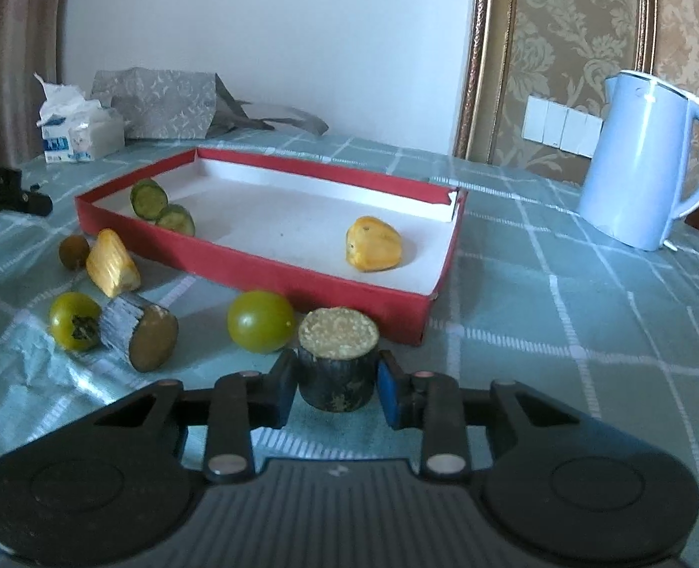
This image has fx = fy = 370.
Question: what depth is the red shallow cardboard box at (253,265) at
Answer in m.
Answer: 0.222

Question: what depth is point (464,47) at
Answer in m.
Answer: 0.645

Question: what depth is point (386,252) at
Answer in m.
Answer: 0.268

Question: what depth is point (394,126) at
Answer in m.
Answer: 0.779

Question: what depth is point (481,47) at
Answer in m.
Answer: 0.566

